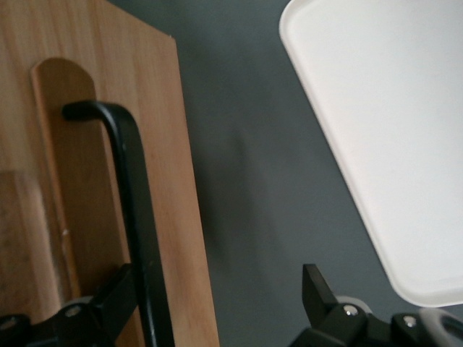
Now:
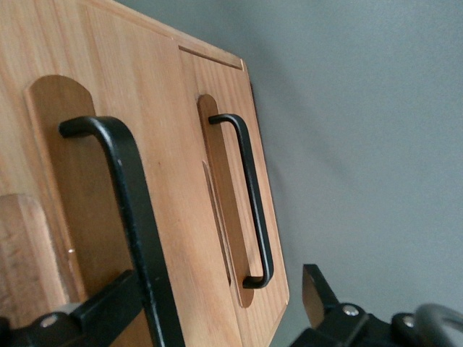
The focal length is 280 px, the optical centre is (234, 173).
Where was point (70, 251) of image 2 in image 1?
moved
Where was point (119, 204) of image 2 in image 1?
on the gripper
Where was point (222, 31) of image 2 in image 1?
hidden
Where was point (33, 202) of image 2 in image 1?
moved
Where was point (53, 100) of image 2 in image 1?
moved
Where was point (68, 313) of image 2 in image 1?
on the gripper
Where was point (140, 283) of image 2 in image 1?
on the gripper
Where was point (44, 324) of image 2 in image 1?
on the gripper
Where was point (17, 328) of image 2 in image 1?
on the gripper
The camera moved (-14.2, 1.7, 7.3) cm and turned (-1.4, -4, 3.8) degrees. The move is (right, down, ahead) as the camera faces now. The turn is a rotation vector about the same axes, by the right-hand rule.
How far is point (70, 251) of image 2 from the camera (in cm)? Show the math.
Match in image 1: it moved, so can't triangulate
Depth ≈ 11.6 cm
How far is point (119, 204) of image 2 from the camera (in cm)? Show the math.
Match in image 1: it moves with the camera, so can't triangulate
Depth ≈ 10.8 cm
